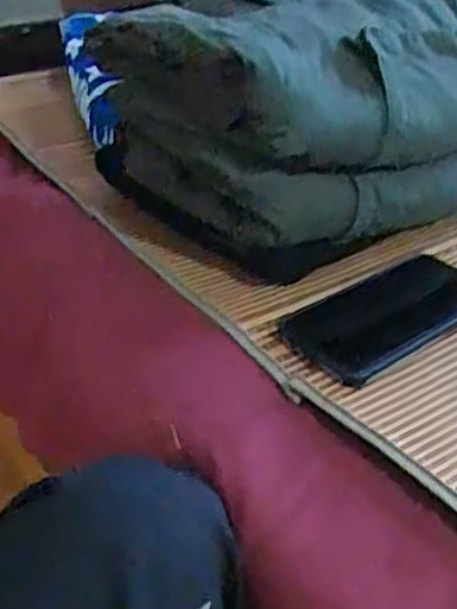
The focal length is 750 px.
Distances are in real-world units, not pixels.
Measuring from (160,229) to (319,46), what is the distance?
197mm

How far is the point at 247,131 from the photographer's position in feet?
1.59

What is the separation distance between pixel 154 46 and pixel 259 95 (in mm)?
147

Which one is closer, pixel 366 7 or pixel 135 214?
pixel 366 7

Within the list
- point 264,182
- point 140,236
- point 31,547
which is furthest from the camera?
point 140,236

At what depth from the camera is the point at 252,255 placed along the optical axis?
546mm

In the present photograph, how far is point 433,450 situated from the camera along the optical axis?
0.43 meters

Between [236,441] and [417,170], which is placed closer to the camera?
[236,441]

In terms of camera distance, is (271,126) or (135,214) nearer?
(271,126)

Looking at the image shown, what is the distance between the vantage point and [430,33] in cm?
53.0

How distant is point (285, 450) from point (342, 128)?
8.20 inches

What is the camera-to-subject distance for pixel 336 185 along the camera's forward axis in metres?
0.52

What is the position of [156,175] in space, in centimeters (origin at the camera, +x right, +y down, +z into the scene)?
(-5.9, -10.5, 61.8)

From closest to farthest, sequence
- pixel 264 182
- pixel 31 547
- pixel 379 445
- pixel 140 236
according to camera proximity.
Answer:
1. pixel 31 547
2. pixel 379 445
3. pixel 264 182
4. pixel 140 236

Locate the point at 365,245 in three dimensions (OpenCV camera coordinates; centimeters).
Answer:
(10.9, -4.7, 59.1)

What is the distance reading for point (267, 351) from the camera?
0.50 m

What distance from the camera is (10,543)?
37.7cm

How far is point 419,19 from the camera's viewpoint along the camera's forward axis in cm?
52.8

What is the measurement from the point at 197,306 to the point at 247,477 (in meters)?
0.18

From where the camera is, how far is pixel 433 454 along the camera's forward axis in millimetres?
423

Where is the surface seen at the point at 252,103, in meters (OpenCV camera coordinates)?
(0.015, -0.123, 0.465)

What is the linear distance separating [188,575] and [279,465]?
8.5cm

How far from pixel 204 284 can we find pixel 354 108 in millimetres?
173
